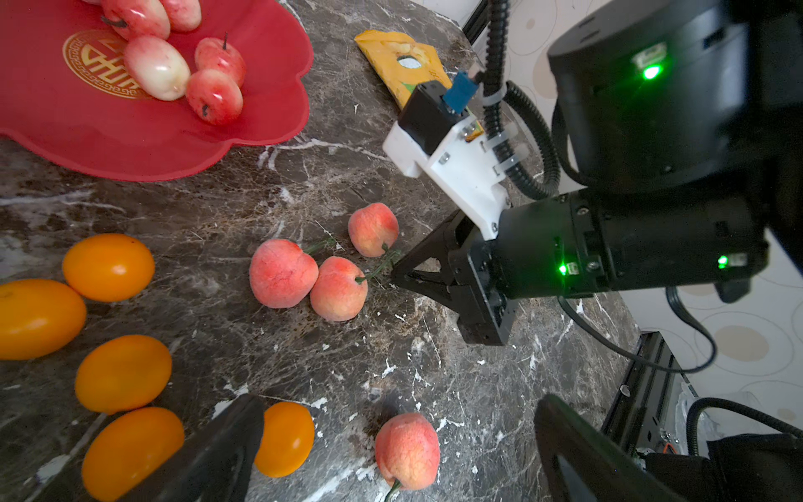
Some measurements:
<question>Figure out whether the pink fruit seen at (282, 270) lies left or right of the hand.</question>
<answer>left</answer>
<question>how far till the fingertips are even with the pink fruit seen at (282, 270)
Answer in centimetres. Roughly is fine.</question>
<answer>9 centimetres</answer>
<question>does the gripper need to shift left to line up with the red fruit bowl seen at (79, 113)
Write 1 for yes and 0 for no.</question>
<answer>1</answer>
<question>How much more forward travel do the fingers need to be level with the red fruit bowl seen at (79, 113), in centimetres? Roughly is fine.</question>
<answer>13 centimetres</answer>
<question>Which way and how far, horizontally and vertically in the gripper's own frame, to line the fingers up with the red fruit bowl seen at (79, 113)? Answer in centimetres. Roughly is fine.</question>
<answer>left: 20 centimetres and up: 8 centimetres</answer>
